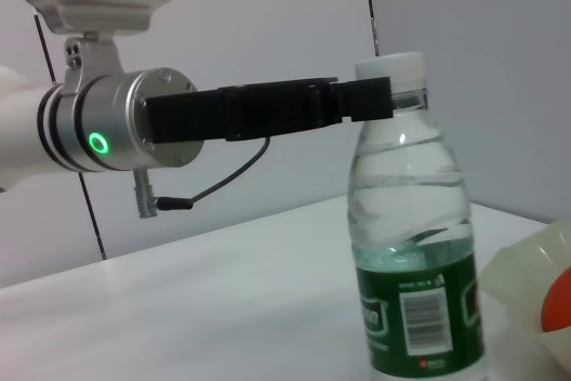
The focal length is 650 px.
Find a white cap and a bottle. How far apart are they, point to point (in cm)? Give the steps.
White cap: pixel (404, 67), depth ≈ 30.1 cm
Bottle: pixel (409, 208), depth ≈ 31.1 cm
Gap in the image plane ≈ 6.4 cm
Depth gap = 31.1 - 30.1 = 1.0 cm
Straight-line distance = sqrt(gap in the image plane^2 + depth gap^2) = sqrt(6.4^2 + 1.0^2) = 6.5 cm
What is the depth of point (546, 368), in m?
0.42
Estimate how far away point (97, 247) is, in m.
0.81
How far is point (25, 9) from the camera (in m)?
0.72
